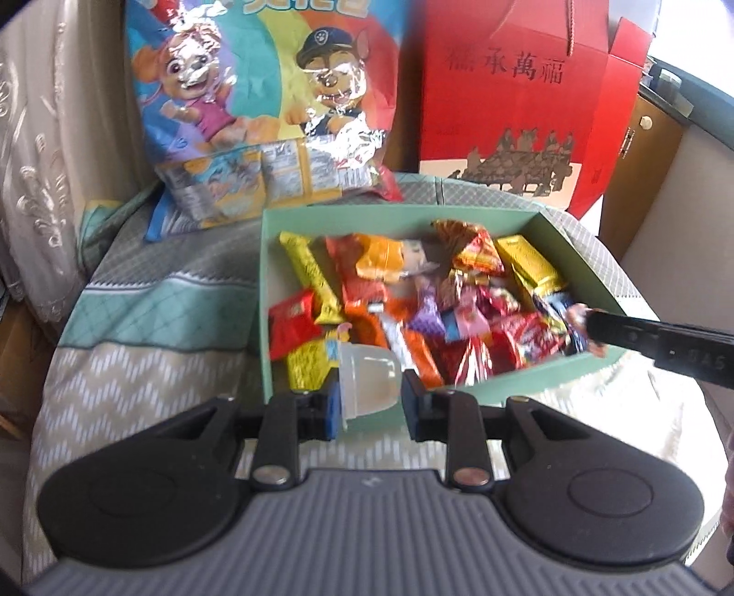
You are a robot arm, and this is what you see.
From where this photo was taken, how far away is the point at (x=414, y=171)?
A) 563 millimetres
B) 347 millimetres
A
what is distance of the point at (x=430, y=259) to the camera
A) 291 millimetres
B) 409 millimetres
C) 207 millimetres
B
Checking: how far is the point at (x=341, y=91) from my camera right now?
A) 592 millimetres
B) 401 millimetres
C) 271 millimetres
B
